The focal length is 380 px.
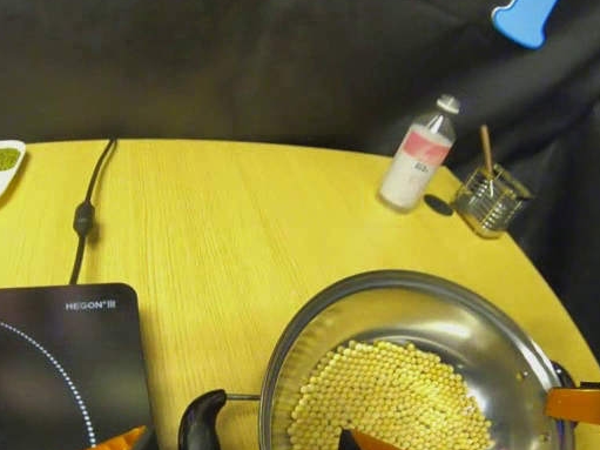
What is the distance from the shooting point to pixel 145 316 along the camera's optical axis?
26.0 cm

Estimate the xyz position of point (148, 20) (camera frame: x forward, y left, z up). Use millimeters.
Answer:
(359, 163, 284)

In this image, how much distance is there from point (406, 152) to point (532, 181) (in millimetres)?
575

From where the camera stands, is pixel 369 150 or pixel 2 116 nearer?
pixel 2 116

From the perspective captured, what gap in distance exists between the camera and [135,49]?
38.1 centimetres

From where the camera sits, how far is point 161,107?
0.454m

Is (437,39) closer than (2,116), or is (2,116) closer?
(2,116)

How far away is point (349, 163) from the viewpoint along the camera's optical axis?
57.8 centimetres

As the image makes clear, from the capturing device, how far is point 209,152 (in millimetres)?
491

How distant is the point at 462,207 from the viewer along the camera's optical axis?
0.545 meters

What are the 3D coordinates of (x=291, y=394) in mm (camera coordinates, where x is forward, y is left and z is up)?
(216, 3, -121)

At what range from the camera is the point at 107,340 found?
18.8 cm

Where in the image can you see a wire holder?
(490,199)

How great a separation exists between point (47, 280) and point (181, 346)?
0.431ft

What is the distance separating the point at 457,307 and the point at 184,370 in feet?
0.713

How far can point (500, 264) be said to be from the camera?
482 mm

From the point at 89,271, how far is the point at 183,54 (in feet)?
1.043

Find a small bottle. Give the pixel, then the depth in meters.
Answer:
[420, 160], 0.442 meters

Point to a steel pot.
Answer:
(439, 316)

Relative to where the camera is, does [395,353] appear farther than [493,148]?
No
